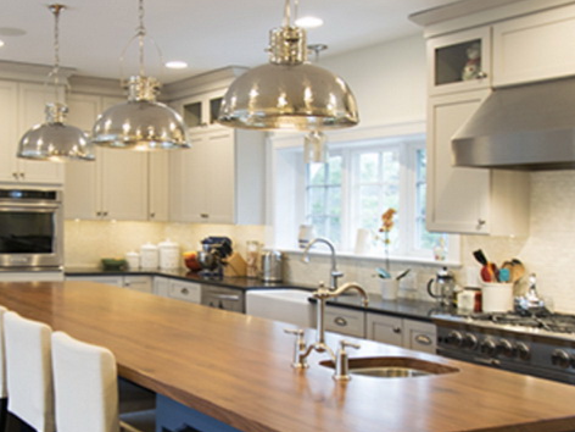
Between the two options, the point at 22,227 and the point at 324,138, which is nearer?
the point at 324,138

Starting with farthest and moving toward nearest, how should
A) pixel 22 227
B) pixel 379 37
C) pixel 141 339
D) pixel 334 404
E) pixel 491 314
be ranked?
pixel 22 227 → pixel 379 37 → pixel 491 314 → pixel 141 339 → pixel 334 404

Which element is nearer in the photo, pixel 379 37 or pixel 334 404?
pixel 334 404

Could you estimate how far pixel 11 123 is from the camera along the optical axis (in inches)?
314

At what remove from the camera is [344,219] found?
6.90 m

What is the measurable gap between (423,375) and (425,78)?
301 centimetres

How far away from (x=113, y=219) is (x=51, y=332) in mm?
5295

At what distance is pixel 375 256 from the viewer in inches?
251

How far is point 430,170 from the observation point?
5192 mm

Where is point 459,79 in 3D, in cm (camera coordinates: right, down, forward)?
(95, -75, 505)

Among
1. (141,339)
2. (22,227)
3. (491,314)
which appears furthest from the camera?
(22,227)

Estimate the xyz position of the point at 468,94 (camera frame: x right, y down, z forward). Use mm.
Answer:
(969, -650, 4913)

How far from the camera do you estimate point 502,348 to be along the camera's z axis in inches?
165

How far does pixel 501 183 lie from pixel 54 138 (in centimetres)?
242

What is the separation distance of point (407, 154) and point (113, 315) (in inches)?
95.4

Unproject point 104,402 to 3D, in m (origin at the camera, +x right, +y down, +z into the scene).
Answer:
(-0.56, 0.57, 2.88)

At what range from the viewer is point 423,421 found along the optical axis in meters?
2.12

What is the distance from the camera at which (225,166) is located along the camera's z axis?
779cm

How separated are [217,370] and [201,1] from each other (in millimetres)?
2954

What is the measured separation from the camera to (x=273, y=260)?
7.51 m

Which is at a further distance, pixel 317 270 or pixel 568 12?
pixel 317 270

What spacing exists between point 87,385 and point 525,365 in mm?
2038

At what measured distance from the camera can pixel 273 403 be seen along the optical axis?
7.78 feet
